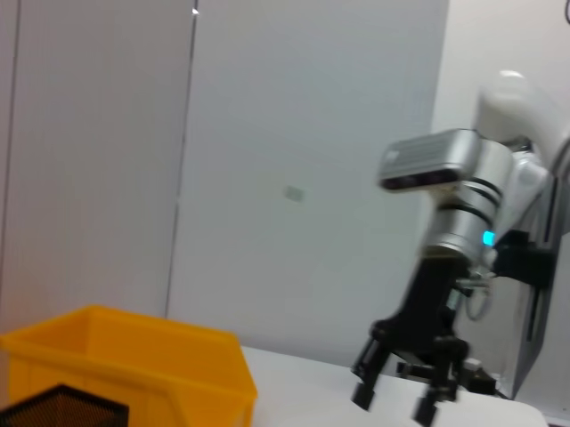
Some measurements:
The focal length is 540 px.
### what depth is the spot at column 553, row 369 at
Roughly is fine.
1.99 m

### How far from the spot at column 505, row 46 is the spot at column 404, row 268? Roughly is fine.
1.85 m

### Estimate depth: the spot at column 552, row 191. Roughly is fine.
2.00 m

